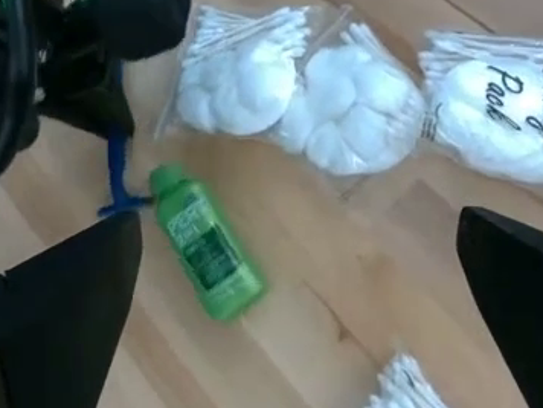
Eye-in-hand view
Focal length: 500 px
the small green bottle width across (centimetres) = 3.3
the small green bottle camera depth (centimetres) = 28.1
